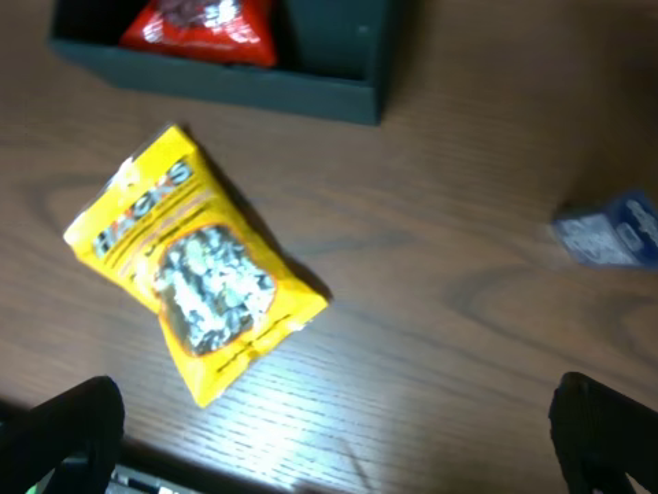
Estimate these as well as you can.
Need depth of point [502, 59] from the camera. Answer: about 300 mm
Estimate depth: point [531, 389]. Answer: about 295 mm
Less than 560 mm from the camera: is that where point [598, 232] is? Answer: yes
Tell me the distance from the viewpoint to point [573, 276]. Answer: about 292 mm
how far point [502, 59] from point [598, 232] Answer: about 138 mm
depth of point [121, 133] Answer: about 337 mm
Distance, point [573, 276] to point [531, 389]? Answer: about 80 mm
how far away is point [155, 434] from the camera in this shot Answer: about 332 mm
